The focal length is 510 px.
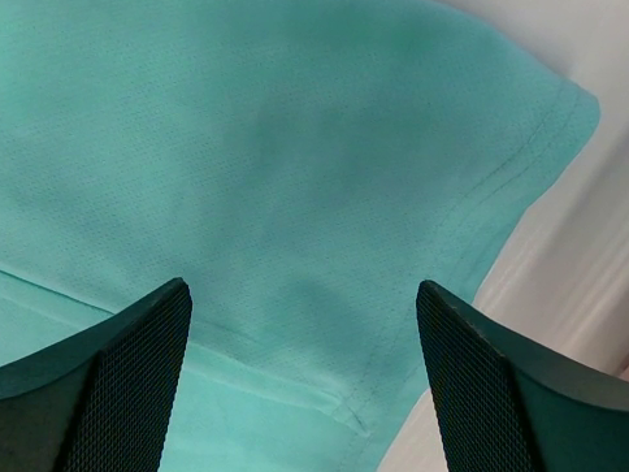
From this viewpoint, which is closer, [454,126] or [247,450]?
[454,126]

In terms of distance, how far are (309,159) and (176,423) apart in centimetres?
12.3

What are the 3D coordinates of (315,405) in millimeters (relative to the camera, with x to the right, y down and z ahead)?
(0, 68, 207)

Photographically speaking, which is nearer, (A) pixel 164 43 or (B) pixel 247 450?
(A) pixel 164 43

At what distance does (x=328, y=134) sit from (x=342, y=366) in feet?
0.294

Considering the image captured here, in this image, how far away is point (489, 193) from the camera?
179 millimetres

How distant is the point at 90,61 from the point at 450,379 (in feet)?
0.458

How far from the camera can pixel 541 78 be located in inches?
6.45

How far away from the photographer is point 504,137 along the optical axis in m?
0.169

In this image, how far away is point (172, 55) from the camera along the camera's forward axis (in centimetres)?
15.8

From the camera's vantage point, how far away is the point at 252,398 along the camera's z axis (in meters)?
0.206

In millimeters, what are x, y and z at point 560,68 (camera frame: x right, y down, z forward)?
(82, -56, 167)

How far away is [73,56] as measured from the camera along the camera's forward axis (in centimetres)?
15.6

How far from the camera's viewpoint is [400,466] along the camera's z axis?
0.741ft

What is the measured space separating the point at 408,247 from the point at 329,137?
0.163ft

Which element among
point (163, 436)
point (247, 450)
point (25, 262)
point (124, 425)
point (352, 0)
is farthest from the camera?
point (247, 450)

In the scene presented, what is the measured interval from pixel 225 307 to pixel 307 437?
2.76 inches

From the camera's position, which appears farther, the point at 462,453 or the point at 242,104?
the point at 242,104

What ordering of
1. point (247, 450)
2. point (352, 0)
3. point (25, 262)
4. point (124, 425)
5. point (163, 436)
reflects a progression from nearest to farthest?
point (124, 425) < point (163, 436) < point (352, 0) < point (25, 262) < point (247, 450)

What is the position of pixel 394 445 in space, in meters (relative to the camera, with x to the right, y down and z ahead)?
(0.035, 0.091, 0.221)

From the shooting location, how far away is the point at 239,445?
21.5cm

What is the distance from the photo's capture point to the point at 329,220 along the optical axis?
0.179 m

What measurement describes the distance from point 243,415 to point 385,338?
6.7 cm
